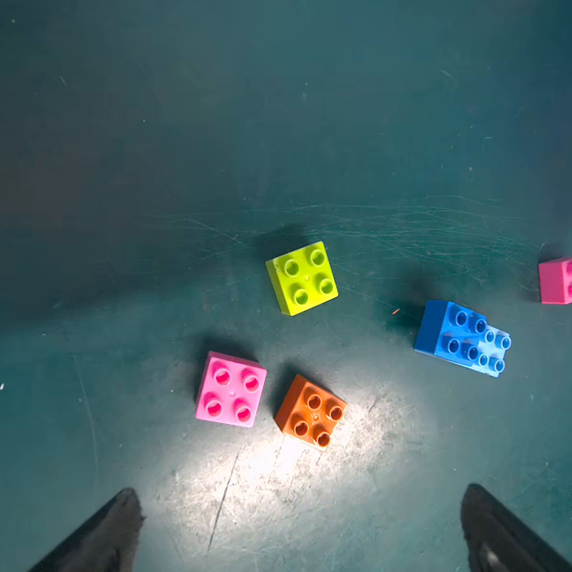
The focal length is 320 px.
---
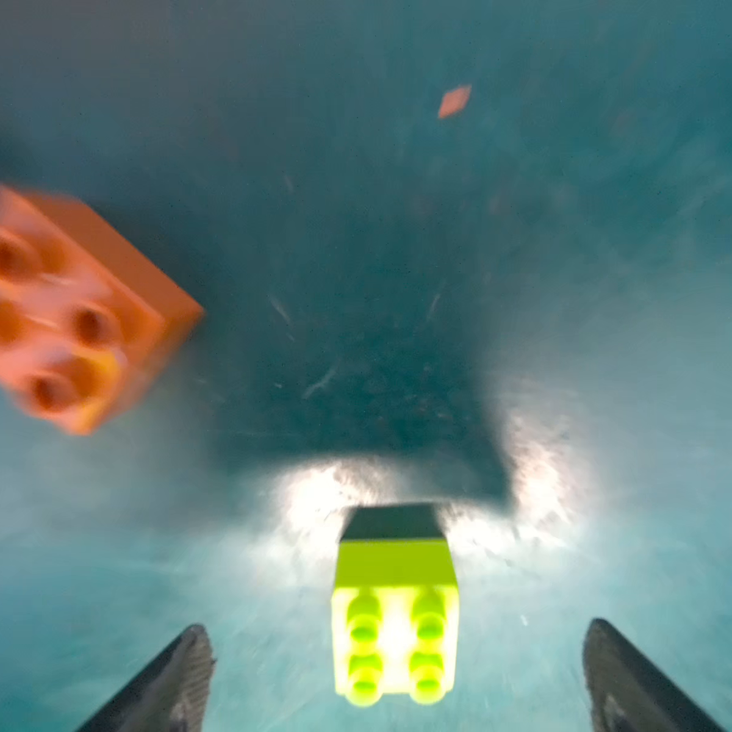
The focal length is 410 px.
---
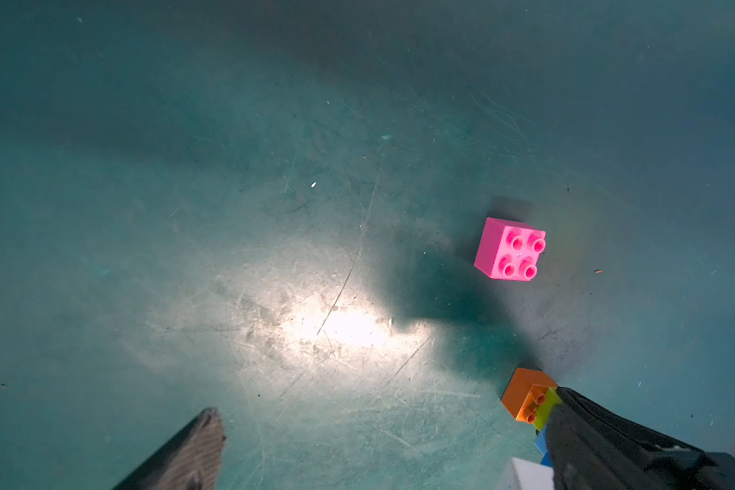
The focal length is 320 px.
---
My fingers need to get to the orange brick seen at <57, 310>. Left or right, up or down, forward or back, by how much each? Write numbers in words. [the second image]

Left by seven centimetres; up by six centimetres; forward by two centimetres

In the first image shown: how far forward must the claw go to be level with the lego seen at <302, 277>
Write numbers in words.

Ten centimetres

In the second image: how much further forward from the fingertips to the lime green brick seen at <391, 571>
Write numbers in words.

One centimetre

